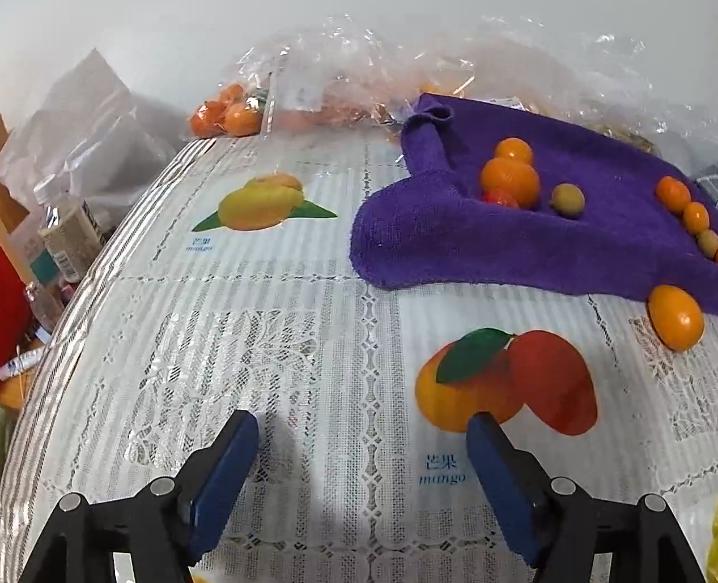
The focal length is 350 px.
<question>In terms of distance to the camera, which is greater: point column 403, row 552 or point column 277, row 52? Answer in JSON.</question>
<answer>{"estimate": "point column 277, row 52"}</answer>
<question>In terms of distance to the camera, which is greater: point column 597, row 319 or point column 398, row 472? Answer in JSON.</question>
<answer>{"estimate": "point column 597, row 319"}</answer>
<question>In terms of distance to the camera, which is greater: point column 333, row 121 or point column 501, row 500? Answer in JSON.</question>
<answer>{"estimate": "point column 333, row 121"}</answer>
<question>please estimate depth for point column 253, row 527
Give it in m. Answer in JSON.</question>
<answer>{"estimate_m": 0.090}</answer>
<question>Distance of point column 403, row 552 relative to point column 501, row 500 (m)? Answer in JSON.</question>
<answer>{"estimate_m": 0.039}</answer>
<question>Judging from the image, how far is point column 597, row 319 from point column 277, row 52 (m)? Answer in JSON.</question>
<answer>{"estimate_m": 0.331}</answer>
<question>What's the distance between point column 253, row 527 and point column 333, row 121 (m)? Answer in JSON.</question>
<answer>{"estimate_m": 0.301}</answer>
